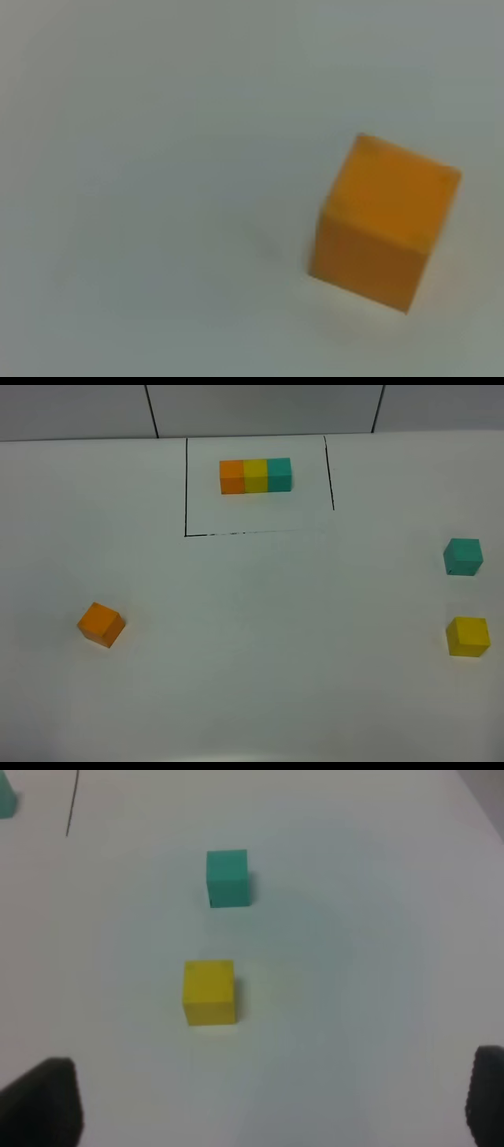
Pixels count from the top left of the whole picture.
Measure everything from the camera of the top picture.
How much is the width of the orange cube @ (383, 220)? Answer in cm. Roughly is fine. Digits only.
4
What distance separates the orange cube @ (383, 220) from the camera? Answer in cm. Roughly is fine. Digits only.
31
